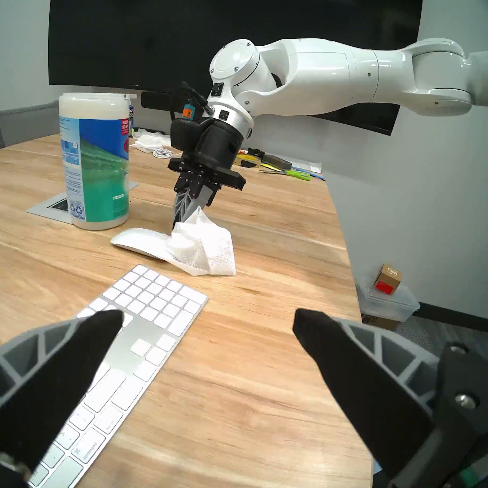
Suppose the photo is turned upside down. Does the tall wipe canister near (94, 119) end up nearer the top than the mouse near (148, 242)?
no
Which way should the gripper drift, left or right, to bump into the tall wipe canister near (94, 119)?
left
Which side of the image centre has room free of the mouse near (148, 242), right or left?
right
